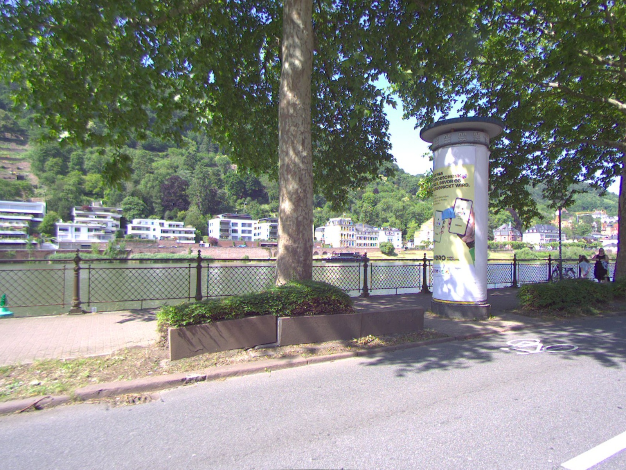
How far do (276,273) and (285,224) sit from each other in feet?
2.74

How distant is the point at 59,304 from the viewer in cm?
795

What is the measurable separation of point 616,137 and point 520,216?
6.12 metres

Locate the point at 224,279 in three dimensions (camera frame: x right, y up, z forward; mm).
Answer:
(-2202, -1060, 9620)

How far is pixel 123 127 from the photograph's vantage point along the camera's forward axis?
6549 mm

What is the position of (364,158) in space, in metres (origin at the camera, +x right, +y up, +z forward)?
(1.93, 2.72, 14.29)

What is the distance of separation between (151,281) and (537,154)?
17179mm

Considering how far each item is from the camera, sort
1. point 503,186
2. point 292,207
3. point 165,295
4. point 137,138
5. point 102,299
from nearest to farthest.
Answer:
1. point 292,207
2. point 102,299
3. point 165,295
4. point 137,138
5. point 503,186

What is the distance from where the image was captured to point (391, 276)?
1239cm

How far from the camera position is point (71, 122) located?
727cm

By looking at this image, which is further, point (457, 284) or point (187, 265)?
point (187, 265)

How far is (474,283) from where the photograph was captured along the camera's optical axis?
28.1 feet

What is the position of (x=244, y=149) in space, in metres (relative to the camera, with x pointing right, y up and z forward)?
(-2.58, 3.08, 14.51)

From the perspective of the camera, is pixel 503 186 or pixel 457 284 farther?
pixel 503 186

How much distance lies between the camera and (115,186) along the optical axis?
8.24 m

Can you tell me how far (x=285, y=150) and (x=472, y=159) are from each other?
176 inches

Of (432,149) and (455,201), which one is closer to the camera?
(455,201)

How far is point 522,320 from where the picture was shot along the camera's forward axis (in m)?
8.28

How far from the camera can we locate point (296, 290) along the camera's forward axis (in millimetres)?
6016

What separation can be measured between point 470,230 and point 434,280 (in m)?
1.37

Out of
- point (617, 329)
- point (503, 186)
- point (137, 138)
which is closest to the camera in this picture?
point (617, 329)

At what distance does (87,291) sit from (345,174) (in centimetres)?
966

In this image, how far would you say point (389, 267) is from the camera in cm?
1237
